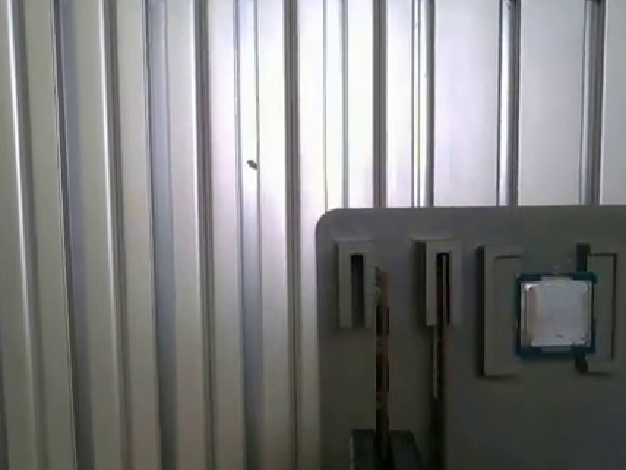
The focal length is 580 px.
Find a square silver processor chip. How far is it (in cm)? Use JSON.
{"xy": [553, 302], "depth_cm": 25.1}
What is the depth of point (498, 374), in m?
0.256
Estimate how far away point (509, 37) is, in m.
0.260
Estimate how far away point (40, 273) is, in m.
0.261
